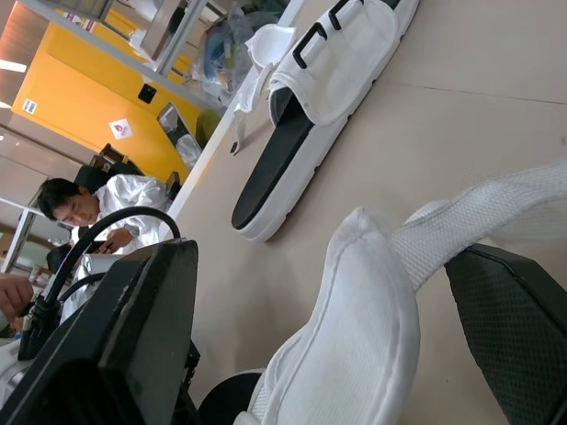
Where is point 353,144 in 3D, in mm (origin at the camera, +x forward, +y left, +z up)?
(276, -54, 52)

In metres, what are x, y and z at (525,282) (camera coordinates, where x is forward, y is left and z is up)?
(0.067, -0.046, -0.013)

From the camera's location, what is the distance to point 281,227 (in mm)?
310

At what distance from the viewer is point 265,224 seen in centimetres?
29.9

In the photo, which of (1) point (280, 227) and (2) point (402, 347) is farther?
(1) point (280, 227)

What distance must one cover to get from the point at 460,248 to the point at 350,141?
0.209 meters

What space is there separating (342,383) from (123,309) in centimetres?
4.8

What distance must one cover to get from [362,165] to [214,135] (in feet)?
1.642

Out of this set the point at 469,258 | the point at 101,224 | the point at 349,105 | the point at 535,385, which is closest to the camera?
the point at 535,385

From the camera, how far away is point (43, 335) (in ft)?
0.584

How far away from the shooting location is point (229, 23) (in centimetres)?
101.9

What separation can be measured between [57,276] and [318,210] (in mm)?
174

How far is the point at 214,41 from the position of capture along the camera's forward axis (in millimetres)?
1090

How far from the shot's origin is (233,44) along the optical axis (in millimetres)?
1026

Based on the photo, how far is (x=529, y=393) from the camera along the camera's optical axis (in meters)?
0.064

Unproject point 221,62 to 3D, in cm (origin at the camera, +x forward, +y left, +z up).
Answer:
(108.3, 18.9, 45.3)

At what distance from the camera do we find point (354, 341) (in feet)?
0.254

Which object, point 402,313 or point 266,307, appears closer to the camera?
point 402,313

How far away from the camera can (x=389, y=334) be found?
0.227 feet

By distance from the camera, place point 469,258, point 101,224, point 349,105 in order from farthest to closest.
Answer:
point 349,105 > point 101,224 > point 469,258

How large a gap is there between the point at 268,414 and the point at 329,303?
38mm

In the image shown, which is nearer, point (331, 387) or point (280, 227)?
point (331, 387)

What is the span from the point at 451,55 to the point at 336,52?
3.22 inches
